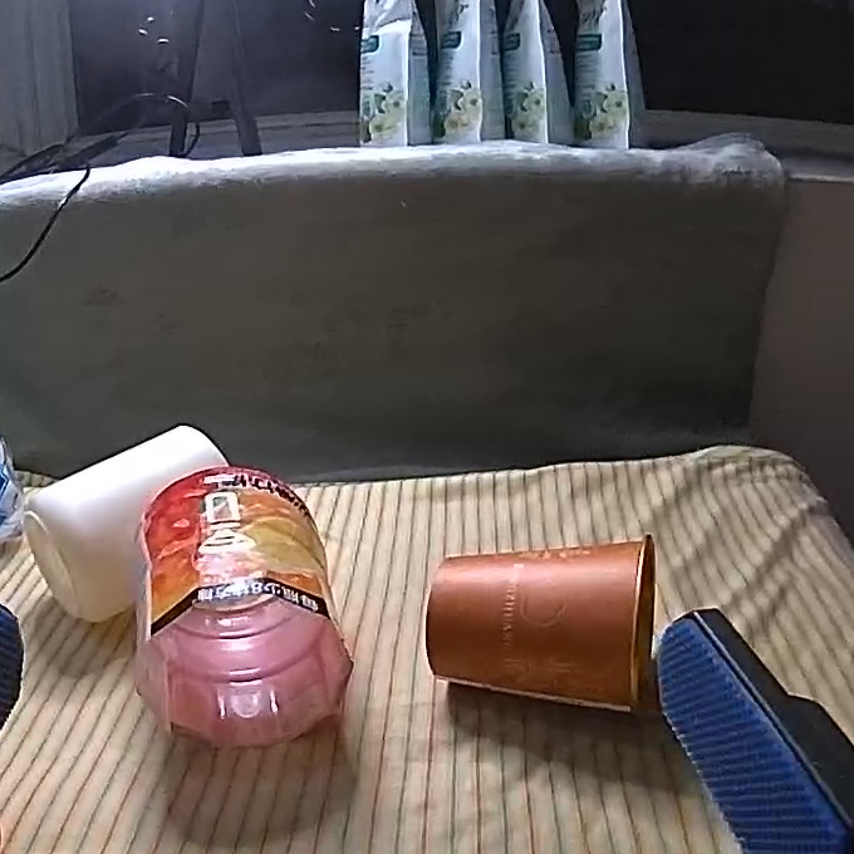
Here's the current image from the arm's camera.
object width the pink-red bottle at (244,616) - 7.2 cm.
